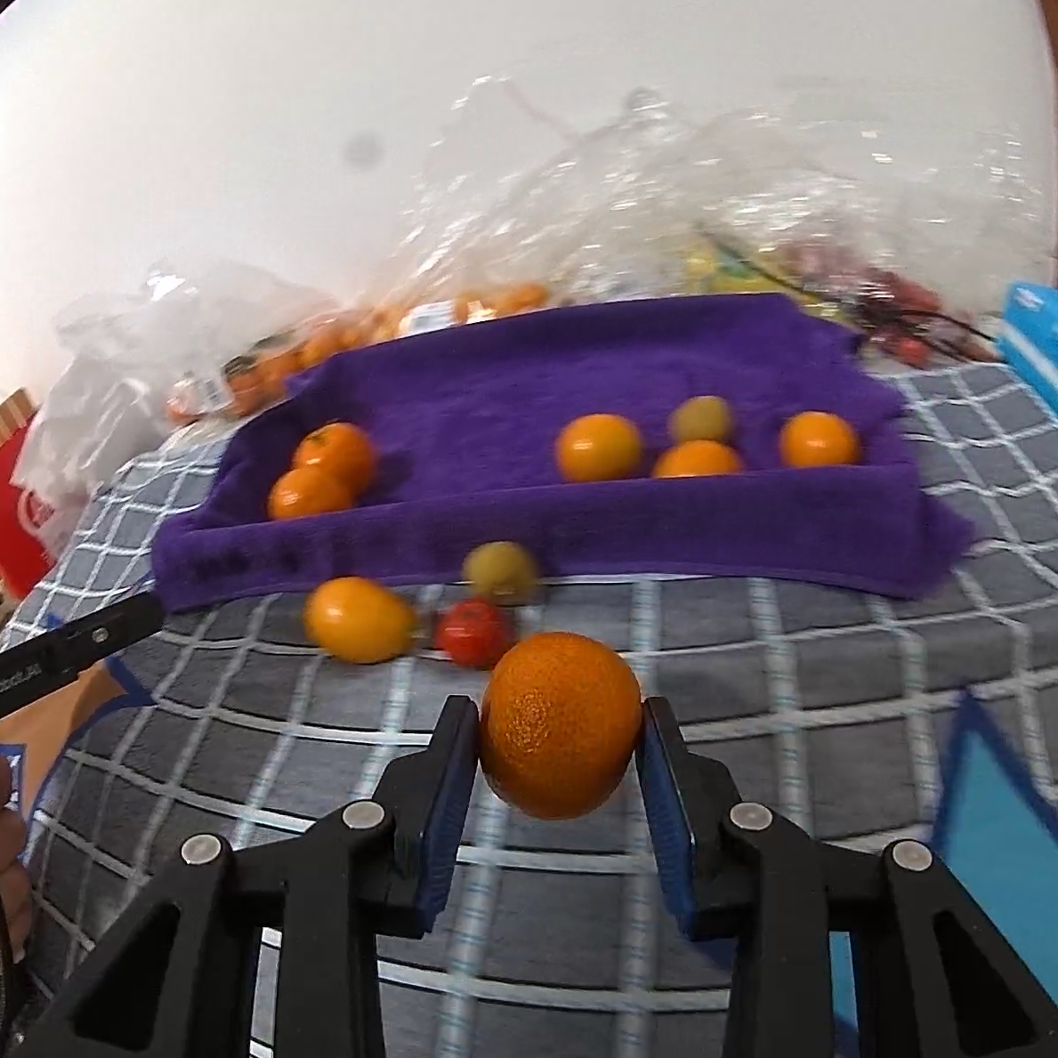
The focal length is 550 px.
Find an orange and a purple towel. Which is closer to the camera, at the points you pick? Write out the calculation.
Orange: pixel (560, 738), depth ≈ 10.3 cm
Purple towel: pixel (592, 367), depth ≈ 33.3 cm
Compare the depths: 10.3 < 33.3
Answer: orange
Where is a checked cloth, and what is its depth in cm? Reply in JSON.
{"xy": [770, 679], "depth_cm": 15.2}
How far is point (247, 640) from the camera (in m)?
0.216
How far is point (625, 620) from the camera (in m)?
0.193
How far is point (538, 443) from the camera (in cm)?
27.9
